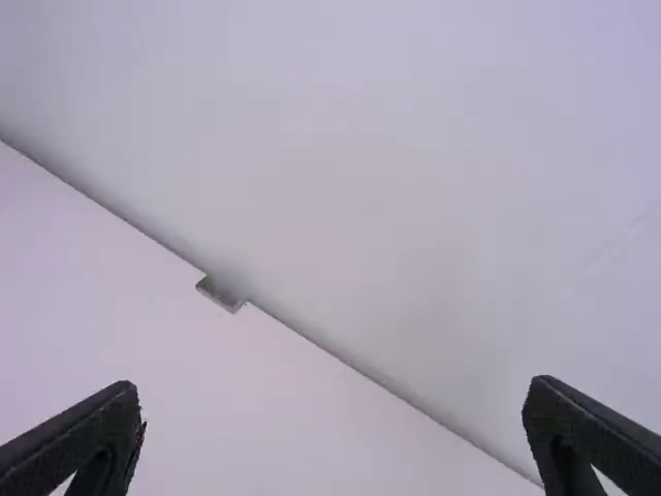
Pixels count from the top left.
The camera depth at the point at column 24, row 466 is 6 cm.
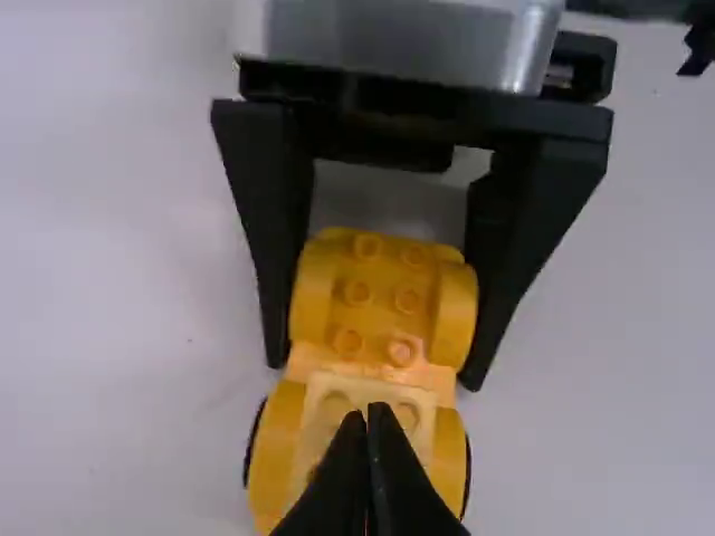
The camera depth at the point at column 589, row 490 is 14 cm.
